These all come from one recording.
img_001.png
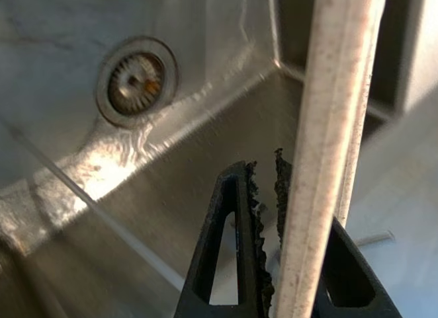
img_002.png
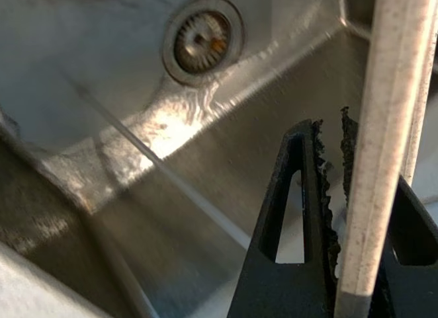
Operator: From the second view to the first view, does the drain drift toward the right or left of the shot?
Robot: left
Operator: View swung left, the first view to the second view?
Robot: yes
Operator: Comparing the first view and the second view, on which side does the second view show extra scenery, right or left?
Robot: left
